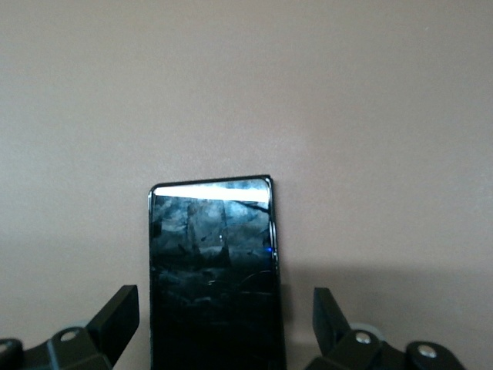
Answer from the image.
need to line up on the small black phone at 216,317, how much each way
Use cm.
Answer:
0.6 centimeters to the left / 1.2 centimeters down
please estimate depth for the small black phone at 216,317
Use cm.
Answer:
About 16.2 centimeters
